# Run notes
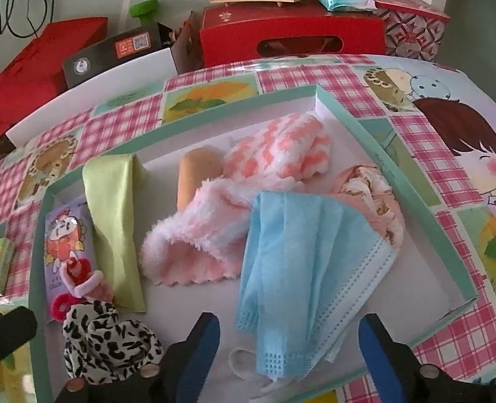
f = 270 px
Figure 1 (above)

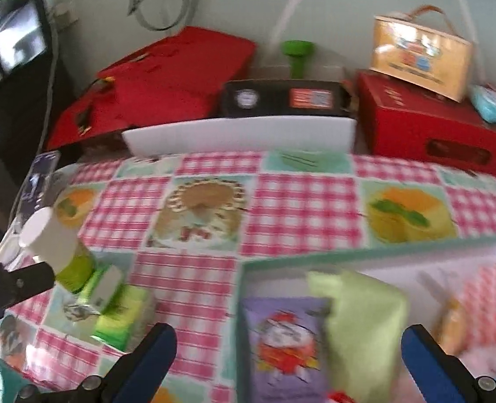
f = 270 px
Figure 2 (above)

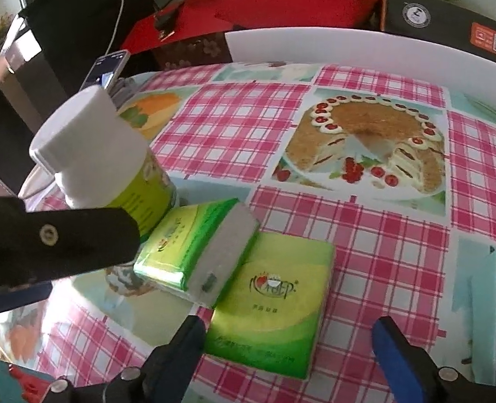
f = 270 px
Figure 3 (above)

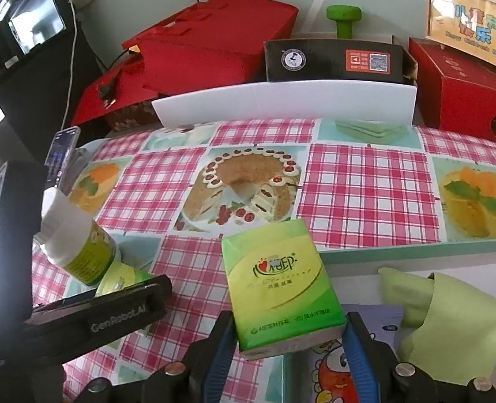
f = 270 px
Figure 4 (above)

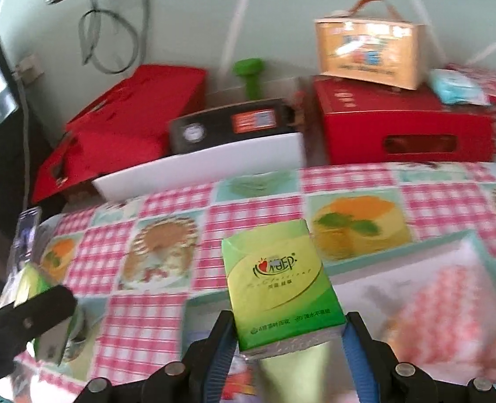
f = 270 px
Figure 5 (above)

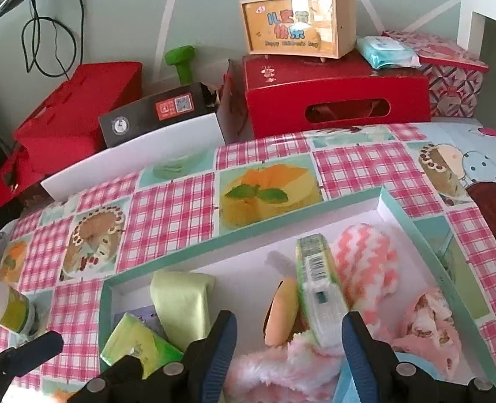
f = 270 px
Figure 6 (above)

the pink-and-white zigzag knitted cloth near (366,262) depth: 17.2 centimetres
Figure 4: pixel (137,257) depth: 24.7 centimetres
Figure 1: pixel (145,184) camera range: 23.1 centimetres
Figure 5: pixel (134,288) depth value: 29.7 centimetres
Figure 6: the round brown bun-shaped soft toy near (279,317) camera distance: 15.6 centimetres
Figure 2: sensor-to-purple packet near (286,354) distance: 16.5 centimetres
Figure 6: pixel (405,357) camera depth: 11.3 centimetres
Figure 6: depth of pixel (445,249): 20.1 centimetres
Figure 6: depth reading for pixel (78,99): 46.2 centimetres
